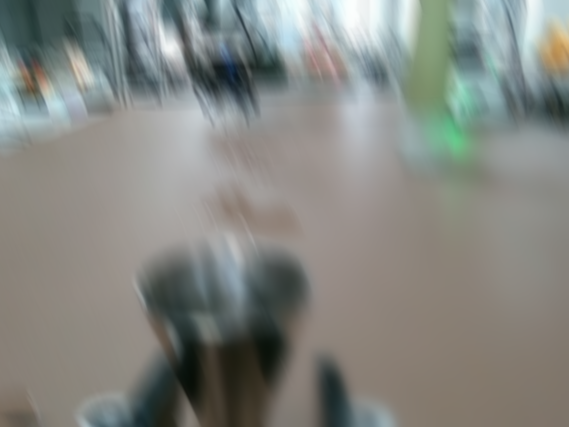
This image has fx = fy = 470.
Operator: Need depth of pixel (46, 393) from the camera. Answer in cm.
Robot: 25.7cm.
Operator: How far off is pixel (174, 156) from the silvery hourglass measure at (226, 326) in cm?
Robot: 74.9cm.
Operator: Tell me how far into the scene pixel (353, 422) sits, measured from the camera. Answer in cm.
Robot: 11.6cm.
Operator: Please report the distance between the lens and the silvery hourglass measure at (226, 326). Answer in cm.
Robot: 11.1cm.
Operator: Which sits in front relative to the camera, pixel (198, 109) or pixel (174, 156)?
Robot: Pixel (174, 156).
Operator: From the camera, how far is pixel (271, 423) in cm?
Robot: 23.5cm.
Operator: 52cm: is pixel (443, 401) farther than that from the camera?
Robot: No.
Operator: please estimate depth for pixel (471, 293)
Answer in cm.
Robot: 35.2cm.
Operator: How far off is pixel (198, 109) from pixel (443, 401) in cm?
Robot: 128.7cm.
